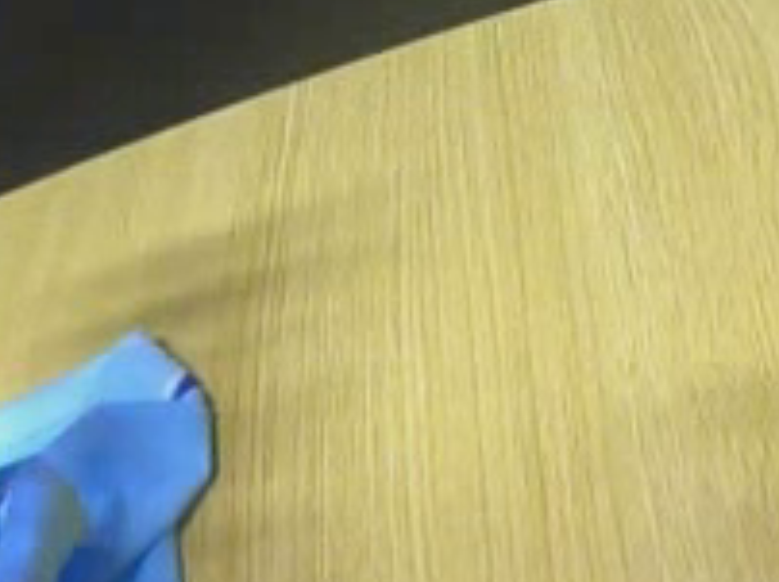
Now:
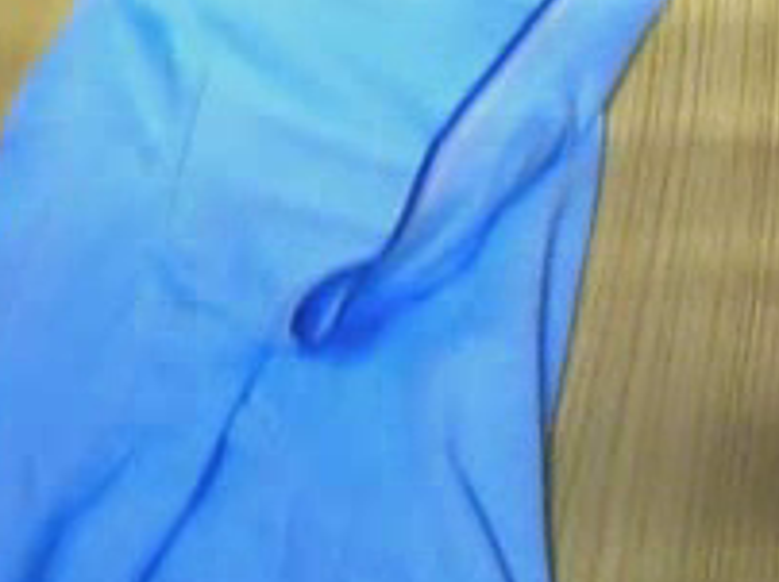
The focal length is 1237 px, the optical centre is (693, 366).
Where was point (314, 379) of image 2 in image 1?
out of view
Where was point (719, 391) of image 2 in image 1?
out of view
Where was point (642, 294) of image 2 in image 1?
out of view
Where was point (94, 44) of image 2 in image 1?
out of view
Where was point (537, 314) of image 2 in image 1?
out of view
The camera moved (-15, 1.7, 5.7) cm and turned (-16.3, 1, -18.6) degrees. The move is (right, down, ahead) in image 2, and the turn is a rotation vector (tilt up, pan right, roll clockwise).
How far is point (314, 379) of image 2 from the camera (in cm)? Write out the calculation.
Match in image 1: out of view, so can't triangulate
Depth by eye ≈ 27.7 cm
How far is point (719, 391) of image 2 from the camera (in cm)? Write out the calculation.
Match in image 1: out of view, so can't triangulate
Depth by eye ≈ 27.4 cm
